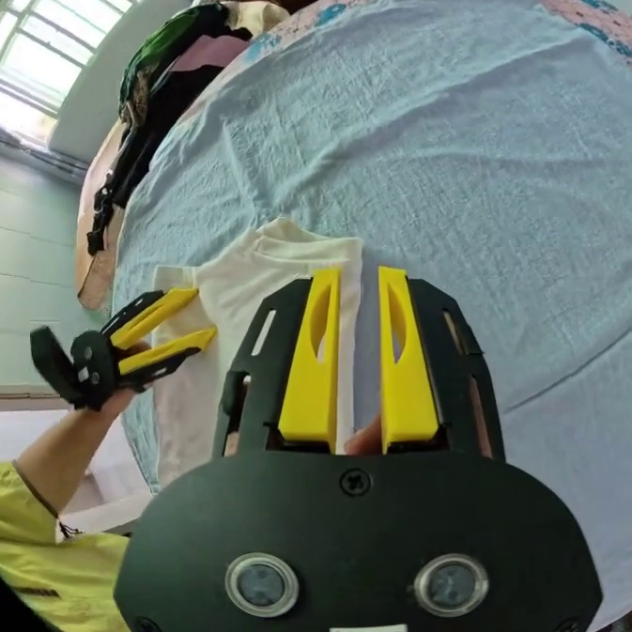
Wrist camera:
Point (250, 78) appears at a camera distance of 0.29 m.
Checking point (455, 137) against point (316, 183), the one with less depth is point (455, 137).
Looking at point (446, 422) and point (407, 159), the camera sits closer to point (446, 422).
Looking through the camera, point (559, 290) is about 0.14 m away.
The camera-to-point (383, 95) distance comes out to 0.21 m.
